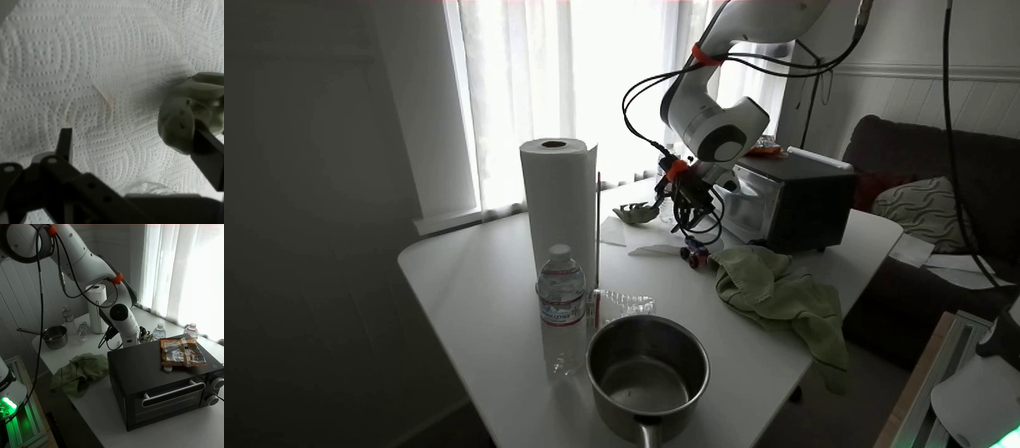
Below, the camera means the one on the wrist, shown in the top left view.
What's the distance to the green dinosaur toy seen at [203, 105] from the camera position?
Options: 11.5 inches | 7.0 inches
7.0 inches
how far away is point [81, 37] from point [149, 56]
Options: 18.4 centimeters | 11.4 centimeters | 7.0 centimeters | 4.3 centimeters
7.0 centimeters
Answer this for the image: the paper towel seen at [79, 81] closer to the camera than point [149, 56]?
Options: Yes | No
Yes
